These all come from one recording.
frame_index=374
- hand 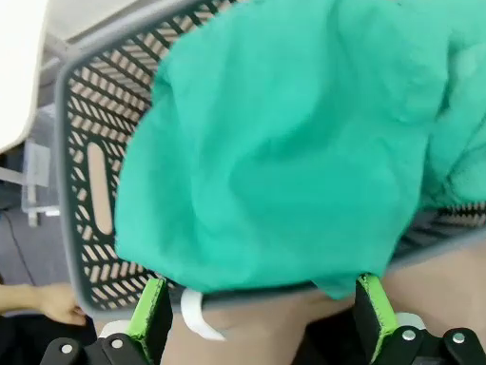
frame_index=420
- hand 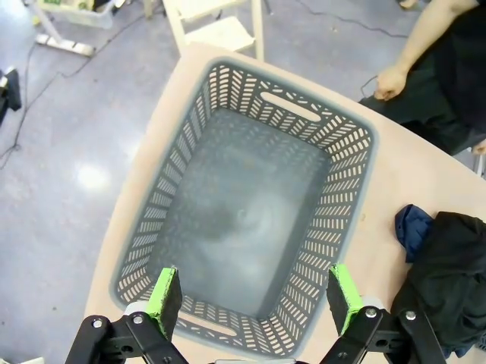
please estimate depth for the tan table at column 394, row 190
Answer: 17.0 inches
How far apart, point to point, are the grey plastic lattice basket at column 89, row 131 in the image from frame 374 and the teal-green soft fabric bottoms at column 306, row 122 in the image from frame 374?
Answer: 9.1 inches
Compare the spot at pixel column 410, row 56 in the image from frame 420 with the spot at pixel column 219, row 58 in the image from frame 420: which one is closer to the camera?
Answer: The spot at pixel column 219, row 58 in the image from frame 420
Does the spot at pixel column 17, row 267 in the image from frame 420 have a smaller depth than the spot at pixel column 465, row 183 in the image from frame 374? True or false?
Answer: False
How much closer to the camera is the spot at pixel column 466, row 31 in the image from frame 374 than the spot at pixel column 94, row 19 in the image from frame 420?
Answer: 42.5 inches
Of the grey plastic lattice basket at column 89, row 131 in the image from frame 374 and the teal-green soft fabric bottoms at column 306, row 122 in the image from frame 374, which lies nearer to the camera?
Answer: The teal-green soft fabric bottoms
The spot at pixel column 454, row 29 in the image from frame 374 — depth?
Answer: 5.6 inches
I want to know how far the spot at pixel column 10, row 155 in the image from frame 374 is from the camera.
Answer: 62.7 inches
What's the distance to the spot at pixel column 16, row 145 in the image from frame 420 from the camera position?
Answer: 46.3 inches
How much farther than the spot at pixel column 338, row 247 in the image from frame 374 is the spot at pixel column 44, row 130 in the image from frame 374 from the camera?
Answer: 59.0 inches
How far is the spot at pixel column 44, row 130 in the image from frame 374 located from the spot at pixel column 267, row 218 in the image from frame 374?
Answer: 73.8 inches
